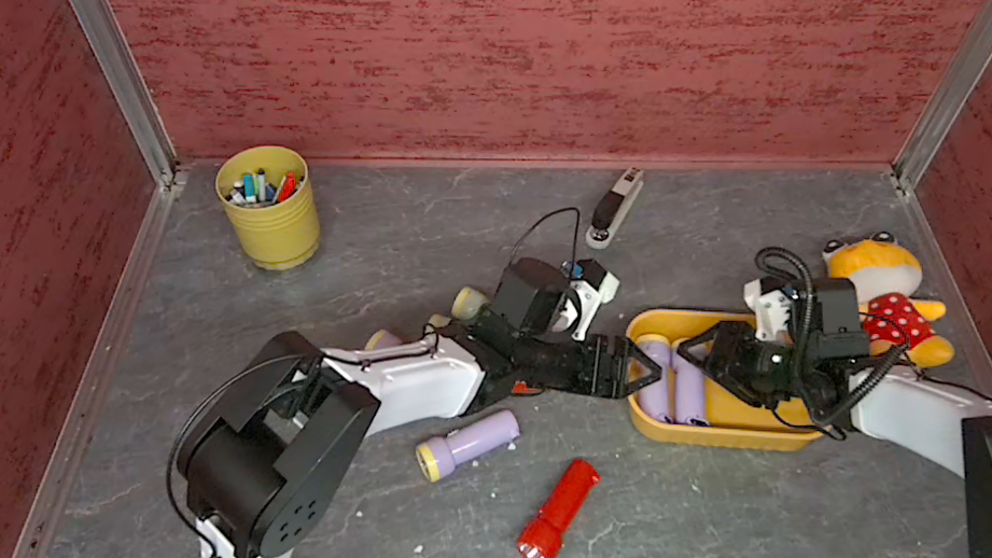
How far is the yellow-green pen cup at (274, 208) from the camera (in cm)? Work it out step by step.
Edges: (235, 227), (312, 189)
True size ≈ 11.0 cm
Size in the image = √((312 - 235)² + (227 - 189)²) = 86 px
Focal length ≈ 780 px
Distance = focal length × true size / size in the image = 780 × 11.0 / 86 = 99.8 cm
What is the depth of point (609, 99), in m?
1.16
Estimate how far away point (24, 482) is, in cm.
92.2
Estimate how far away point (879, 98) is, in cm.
117.2
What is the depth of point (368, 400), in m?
0.53
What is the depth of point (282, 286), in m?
1.09
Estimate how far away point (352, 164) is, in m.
1.25
